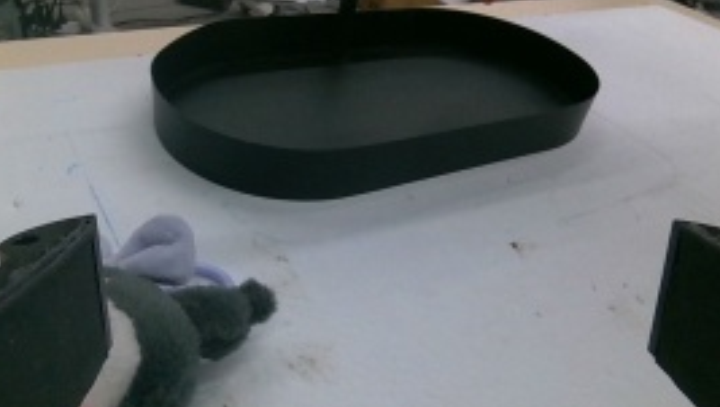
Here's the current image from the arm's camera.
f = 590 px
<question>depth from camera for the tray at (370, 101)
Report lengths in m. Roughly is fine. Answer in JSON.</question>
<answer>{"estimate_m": 0.38}</answer>
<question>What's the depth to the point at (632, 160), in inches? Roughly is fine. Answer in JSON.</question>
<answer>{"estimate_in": 15}</answer>
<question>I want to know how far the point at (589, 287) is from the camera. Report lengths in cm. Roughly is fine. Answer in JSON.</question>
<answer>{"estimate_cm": 28}</answer>
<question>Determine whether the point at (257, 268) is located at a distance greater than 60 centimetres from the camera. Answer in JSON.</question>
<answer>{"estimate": false}</answer>
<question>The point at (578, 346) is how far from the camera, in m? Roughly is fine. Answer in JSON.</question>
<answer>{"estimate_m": 0.25}</answer>
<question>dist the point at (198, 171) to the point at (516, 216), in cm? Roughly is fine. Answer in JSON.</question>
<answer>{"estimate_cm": 17}</answer>
